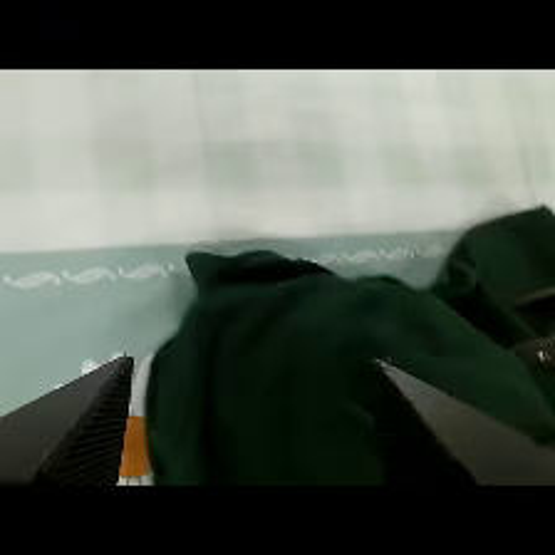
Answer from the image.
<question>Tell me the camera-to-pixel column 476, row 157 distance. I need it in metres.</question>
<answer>0.545m</answer>
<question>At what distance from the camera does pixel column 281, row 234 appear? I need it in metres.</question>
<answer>0.447m</answer>
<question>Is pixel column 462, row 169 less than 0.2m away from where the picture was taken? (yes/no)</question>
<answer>No</answer>
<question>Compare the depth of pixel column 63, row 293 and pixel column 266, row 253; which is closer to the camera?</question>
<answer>Pixel column 63, row 293</answer>
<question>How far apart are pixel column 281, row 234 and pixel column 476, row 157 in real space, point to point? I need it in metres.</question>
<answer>0.222m</answer>
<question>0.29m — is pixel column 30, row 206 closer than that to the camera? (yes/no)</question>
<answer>No</answer>
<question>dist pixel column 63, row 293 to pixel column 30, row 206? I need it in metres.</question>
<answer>0.059m</answer>
